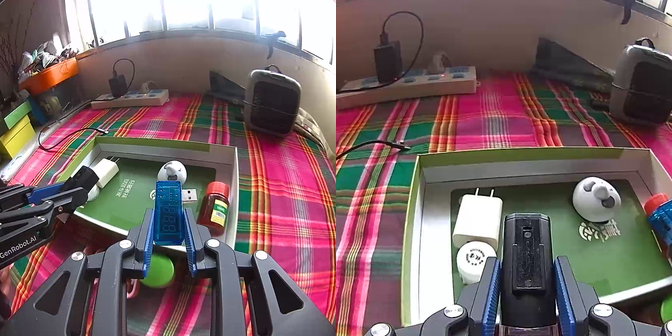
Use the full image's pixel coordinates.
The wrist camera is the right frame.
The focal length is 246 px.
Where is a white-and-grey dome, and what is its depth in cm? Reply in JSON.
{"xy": [596, 199], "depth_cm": 20.7}
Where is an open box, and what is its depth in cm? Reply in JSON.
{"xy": [525, 157], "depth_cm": 22.2}
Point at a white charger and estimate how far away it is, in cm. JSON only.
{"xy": [478, 222], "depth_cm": 17.6}
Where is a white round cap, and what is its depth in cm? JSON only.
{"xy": [475, 259], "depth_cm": 15.6}
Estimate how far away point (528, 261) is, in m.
0.113
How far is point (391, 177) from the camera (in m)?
0.222
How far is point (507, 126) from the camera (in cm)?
30.0
